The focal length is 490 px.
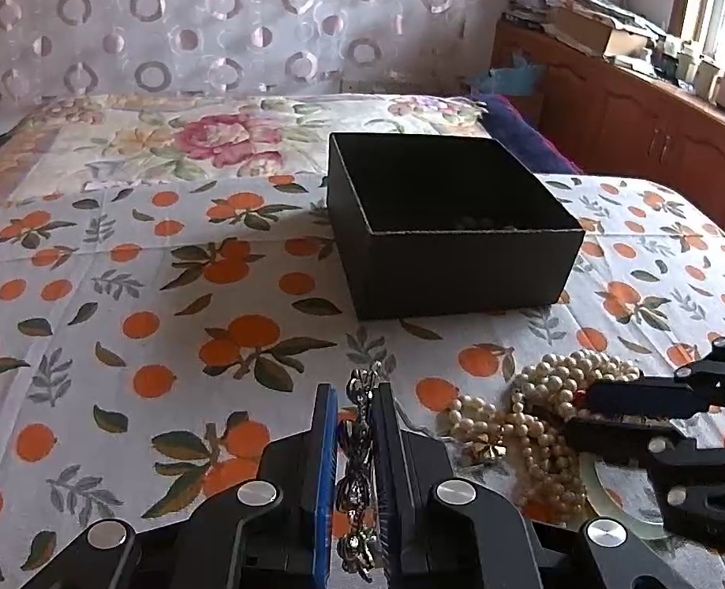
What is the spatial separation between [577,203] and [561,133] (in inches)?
63.46

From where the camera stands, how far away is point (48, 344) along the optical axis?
221mm

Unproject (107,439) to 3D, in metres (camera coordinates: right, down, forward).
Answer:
(-0.112, 0.065, 0.186)

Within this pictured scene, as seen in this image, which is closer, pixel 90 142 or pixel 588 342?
pixel 588 342

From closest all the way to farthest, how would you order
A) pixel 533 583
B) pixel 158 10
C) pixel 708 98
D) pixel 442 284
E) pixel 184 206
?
1. pixel 533 583
2. pixel 442 284
3. pixel 184 206
4. pixel 708 98
5. pixel 158 10

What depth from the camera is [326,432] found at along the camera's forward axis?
0.093m

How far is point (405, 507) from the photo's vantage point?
7.3cm

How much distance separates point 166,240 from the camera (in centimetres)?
30.4

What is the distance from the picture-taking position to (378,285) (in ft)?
0.809

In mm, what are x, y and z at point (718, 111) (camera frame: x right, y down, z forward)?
(1157, -578, 1176)

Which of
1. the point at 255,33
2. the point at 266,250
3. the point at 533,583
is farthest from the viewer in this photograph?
the point at 255,33

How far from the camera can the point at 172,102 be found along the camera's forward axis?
1245mm

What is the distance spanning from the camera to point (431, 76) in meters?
2.110

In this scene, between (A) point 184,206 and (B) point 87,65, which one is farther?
(B) point 87,65

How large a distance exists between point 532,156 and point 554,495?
1161mm

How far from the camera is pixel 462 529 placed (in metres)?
0.068

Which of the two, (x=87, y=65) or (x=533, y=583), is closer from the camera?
(x=533, y=583)

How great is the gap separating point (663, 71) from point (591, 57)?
1.037ft

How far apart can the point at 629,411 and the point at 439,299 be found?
11.8 cm

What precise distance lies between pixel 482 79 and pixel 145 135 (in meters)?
1.367

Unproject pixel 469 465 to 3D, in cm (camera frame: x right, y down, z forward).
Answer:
(4.6, 7.5, 19.9)

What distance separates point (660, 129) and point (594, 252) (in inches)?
53.32

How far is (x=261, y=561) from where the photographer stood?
0.206 ft
